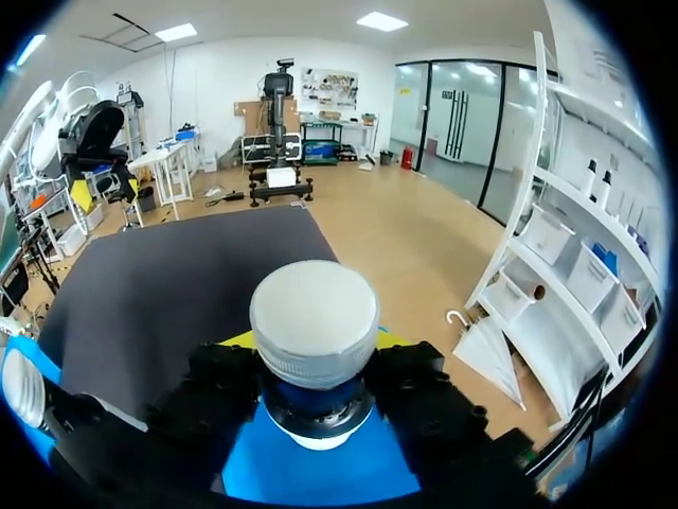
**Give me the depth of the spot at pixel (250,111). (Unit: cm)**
310.1

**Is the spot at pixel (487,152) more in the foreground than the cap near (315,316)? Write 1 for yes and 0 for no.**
0

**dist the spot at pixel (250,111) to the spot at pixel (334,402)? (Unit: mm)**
4039

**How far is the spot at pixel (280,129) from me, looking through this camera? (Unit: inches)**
80.6

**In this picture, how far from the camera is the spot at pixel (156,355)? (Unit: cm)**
21.1

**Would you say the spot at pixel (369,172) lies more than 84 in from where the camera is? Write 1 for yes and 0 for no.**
1

